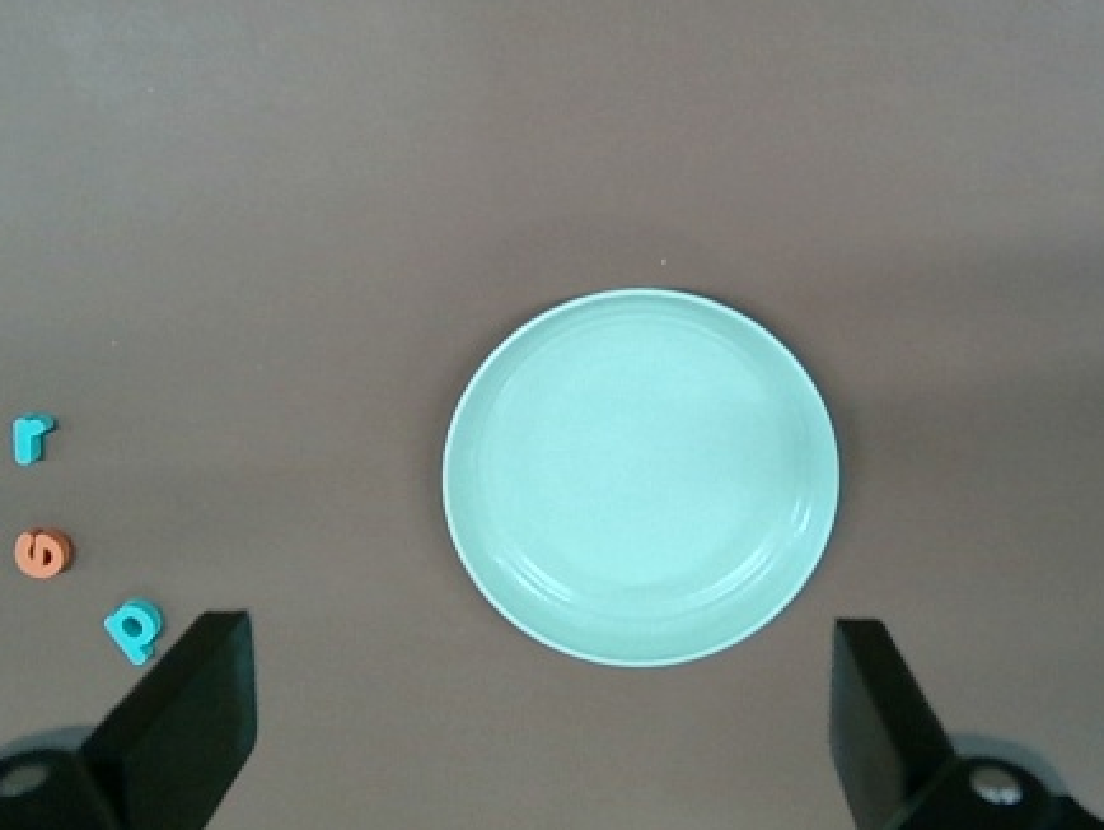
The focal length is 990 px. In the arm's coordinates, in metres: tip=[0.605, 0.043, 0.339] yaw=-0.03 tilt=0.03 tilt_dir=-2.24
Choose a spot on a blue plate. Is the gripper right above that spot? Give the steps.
Blue plate: pixel (642, 469)
Where the gripper would land: (599, 311)
Gap right in the picture ≈ 0.021 m
Gap up in the picture ≈ -0.085 m
Picture right, in the arm's axes = (cos(yaw), sin(yaw)) = (cos(-0.03), sin(-0.03)) = (1.000, -0.030)
Picture up, in the arm's axes = (-sin(yaw), cos(yaw)) = (0.030, 1.000)
Move = gap right * picture right + gap up * picture up = 0.021 * (1.000, -0.030) + (-0.085) * (0.030, 1.000) = (0.018, -0.086) m
Target = tip + move = (0.605, 0.043) + (0.018, -0.086) = (0.623, -0.043) m
Length of the move = sqrt(0.018^2 + (-0.086)^2) = 0.088 m
Lined up (within 0.02 m)? 0.088 >= 0.02, so no
